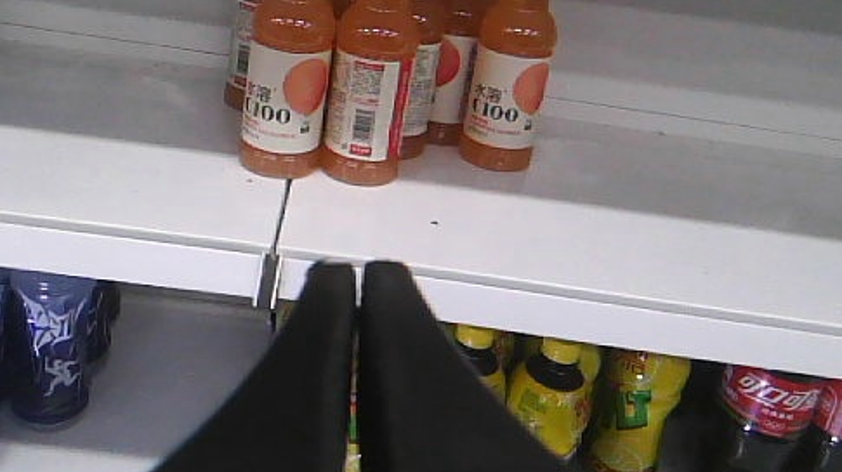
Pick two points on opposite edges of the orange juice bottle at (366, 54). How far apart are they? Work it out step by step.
True span: about 5.9 cm
Edges: (335, 50), (412, 60)
Span in the image = sqrt((412 - 335)^2 + (60 - 50)^2) = 78 px
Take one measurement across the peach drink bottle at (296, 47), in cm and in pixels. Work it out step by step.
True span: about 5.8 cm
Edges: (252, 42), (330, 51)
Span in the image = sqrt((330 - 252)^2 + (51 - 42)^2) = 79 px
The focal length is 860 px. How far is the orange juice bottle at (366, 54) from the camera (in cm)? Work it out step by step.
Depth = focal length * true span / span in the image = 860 * 5.9 / 78 = 65.1 cm
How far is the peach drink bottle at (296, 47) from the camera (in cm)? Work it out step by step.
Depth = focal length * true span / span in the image = 860 * 5.8 / 79 = 63.1 cm
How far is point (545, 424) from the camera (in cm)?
68.3
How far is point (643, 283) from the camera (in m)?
0.598
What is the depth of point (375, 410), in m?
0.089
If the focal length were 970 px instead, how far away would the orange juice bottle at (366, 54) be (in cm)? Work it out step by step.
Depth = focal length * true span / span in the image = 970 * 5.9 / 78 = 73.4 cm
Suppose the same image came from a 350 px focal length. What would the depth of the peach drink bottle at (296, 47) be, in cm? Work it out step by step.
Depth = focal length * true span / span in the image = 350 * 5.8 / 79 = 25.7 cm
